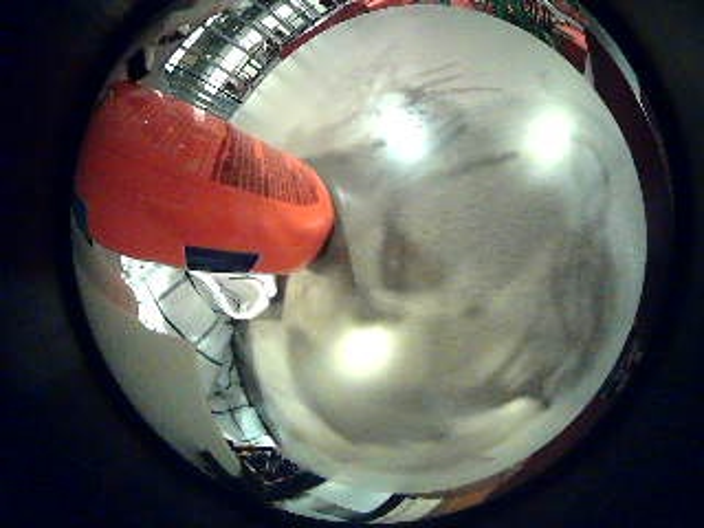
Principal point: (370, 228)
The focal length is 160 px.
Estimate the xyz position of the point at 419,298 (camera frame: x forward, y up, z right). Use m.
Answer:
(0.061, -0.032, 0.018)

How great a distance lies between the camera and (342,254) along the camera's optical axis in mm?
81

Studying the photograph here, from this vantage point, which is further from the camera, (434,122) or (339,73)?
(339,73)

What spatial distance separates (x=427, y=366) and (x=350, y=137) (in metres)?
0.125

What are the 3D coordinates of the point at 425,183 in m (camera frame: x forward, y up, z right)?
(0.069, 0.015, 0.022)

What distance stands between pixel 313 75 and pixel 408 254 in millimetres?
229

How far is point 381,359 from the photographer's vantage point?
0.200ft

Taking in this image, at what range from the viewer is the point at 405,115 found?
0.080 metres

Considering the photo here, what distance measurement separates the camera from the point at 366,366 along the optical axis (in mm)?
63

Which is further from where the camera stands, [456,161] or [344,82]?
[344,82]

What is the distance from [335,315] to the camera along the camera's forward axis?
7.6 cm

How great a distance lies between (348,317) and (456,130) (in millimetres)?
103

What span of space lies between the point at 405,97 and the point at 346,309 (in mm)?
120

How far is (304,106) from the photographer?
0.452 feet

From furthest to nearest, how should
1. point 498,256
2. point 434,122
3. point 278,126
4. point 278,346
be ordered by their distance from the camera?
1. point 278,126
2. point 278,346
3. point 434,122
4. point 498,256

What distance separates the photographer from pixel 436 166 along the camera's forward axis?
2.66 inches

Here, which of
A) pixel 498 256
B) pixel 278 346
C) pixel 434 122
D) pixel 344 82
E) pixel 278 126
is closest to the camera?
pixel 498 256

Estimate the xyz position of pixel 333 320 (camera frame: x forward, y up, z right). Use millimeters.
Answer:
(76, -53, -21)

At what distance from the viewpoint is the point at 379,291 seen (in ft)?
0.226

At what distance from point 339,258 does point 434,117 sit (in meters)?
0.086

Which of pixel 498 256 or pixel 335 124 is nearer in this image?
pixel 498 256

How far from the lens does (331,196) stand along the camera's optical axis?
92 millimetres
